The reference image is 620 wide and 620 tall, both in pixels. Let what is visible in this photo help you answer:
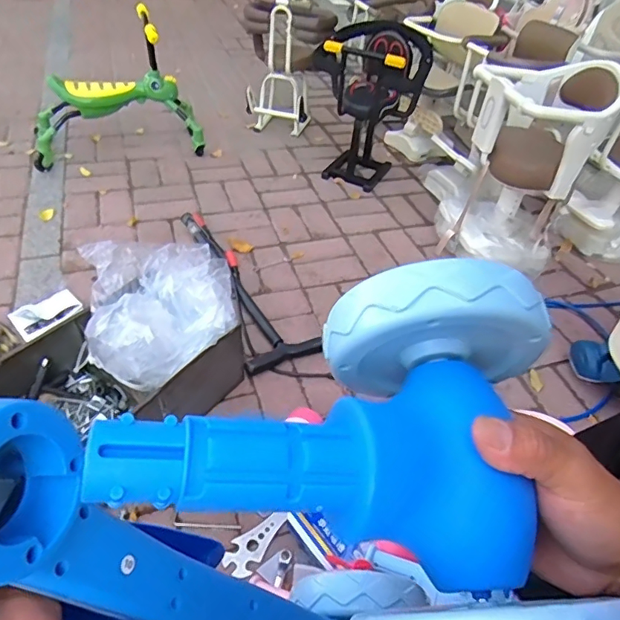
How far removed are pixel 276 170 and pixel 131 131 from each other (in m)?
0.568

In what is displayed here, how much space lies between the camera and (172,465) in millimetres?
229

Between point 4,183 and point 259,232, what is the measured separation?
779 mm

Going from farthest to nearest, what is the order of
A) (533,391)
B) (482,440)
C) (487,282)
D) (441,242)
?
(441,242) > (533,391) > (487,282) > (482,440)

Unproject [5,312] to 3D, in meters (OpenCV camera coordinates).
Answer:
(-0.714, 0.006, 1.160)

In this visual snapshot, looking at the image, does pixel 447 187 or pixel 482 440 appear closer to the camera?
pixel 482 440

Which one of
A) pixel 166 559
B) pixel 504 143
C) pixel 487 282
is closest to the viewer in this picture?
pixel 487 282

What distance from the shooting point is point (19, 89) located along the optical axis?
6.449 ft

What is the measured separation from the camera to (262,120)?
6.307 feet

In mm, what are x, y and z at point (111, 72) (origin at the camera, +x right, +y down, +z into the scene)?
(-848, -1013, 2111)

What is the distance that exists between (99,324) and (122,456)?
2.190 feet

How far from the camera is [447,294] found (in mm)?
277

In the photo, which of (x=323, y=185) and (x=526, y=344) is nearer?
(x=526, y=344)

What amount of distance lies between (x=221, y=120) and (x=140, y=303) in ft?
4.284

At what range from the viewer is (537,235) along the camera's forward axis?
1401 millimetres

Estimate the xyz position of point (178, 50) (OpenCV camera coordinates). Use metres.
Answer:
(-0.647, -1.282, 2.442)

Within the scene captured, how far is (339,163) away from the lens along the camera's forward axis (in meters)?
1.759

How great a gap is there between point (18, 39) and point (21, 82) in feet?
1.333

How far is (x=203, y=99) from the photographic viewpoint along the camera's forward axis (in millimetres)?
2086

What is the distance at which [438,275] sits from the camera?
28.6 centimetres

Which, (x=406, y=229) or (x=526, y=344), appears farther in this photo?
(x=406, y=229)

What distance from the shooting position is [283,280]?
52.27 inches

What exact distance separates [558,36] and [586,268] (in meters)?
0.694
